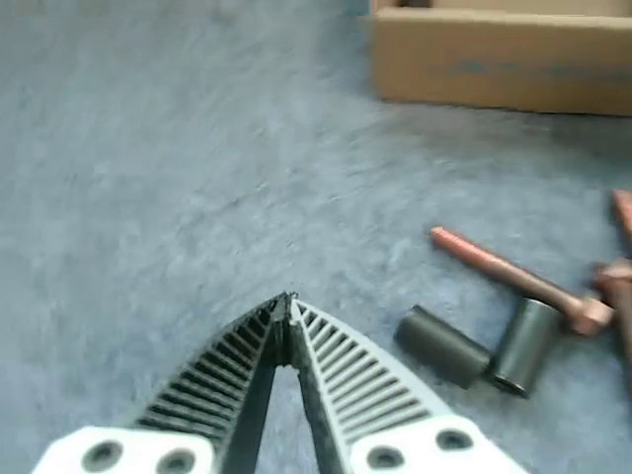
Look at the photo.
the bolt at (513, 280) camera depth = 0.179 meters
line length the box wall at (504, 60) to the bolt at (513, 280) = 0.097 meters
the box wall at (504, 60) distance from lens = 0.196 meters
camera depth of pixel (627, 128) = 0.204 meters
farther one between pixel (375, 144) and pixel (597, 210) = pixel (375, 144)
pixel (592, 375) z distance from camera = 0.166 meters
